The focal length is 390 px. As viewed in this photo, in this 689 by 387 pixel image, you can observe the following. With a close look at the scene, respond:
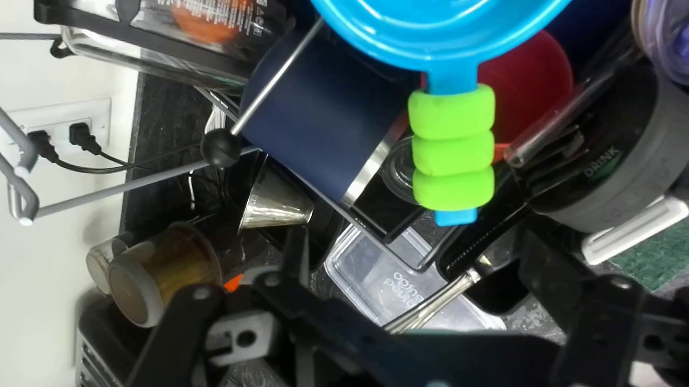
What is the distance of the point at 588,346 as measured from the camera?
8.1cm

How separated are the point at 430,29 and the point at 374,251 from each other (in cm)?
37.5

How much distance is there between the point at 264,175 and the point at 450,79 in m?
0.345

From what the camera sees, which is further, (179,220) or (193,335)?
(179,220)

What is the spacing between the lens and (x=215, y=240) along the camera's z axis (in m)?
0.543

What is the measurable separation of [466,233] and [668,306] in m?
0.177

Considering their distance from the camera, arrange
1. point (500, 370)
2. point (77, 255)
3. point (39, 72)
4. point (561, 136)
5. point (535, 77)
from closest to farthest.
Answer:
point (500, 370), point (561, 136), point (535, 77), point (39, 72), point (77, 255)

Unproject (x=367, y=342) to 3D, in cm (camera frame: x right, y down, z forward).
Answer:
(0.5, 3.1, 8.3)

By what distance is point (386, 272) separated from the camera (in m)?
0.515

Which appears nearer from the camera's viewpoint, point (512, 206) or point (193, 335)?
point (193, 335)

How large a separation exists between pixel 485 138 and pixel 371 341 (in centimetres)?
11.9

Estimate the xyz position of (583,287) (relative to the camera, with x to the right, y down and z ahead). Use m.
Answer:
(0.073, 0.028, 0.121)

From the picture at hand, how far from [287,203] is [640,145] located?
40.0 centimetres

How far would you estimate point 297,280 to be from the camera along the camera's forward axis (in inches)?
4.81

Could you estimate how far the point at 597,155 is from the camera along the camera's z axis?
6.88 inches

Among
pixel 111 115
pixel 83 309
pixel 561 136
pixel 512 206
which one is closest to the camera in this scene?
pixel 561 136

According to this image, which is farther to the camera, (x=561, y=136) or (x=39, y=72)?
(x=39, y=72)

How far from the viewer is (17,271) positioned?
0.550m

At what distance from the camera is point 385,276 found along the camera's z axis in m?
0.518

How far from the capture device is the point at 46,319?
662mm

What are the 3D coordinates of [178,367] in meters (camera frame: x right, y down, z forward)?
(-0.034, 0.036, 0.081)

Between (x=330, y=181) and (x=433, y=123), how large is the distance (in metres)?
0.103

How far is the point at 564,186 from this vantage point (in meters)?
0.185
